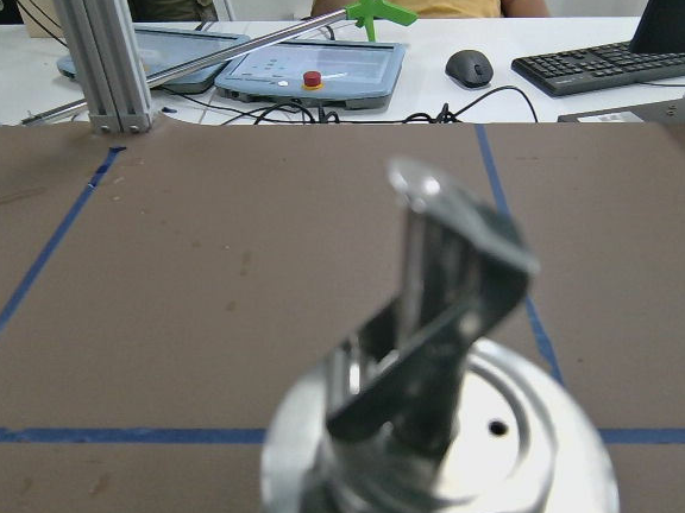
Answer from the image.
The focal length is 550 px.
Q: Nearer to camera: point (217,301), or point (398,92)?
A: Point (217,301).
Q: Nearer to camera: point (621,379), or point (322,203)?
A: Point (621,379).
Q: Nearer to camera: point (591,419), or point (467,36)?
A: Point (591,419).
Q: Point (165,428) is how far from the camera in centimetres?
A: 34.2 centimeters.
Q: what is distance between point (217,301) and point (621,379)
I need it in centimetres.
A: 29.2 centimeters.
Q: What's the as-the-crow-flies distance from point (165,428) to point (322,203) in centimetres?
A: 25.2 centimeters.
